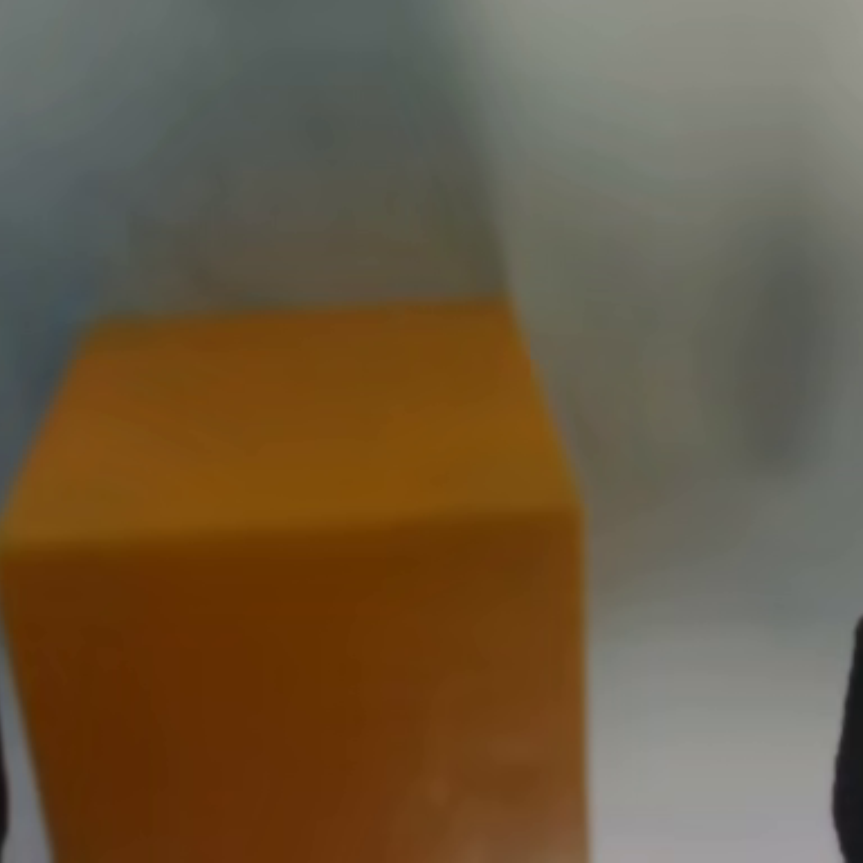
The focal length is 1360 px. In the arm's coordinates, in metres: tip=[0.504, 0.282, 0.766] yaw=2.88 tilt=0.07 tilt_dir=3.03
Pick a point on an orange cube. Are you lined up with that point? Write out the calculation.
Orange cube: at (300, 571)
Going straight down, the gripper lands at: (436, 664)
Offset right in the image ≈ -0.012 m
Offset up in the image ≈ 0.021 m
Image right, in the arm's axes = (cos(yaw), sin(yaw)) = (cos(2.88), sin(2.88)) = (-0.966, 0.259)
Image up, in the arm's axes = (-sin(yaw), cos(yaw)) = (-0.259, -0.966)
Move = offset right · image right + offset up · image up = -0.012 · (-0.966, 0.259) + 0.021 · (-0.259, -0.966) = (0.006, -0.023) m
New position = tip + move = (0.504, 0.282) + (0.006, -0.023) = (0.510, 0.259) m
Length of the move = √(0.006² + (-0.023)²) = 0.024 m
Lined up (within 0.02 m)? 0.024 ≥ 0.02, so no
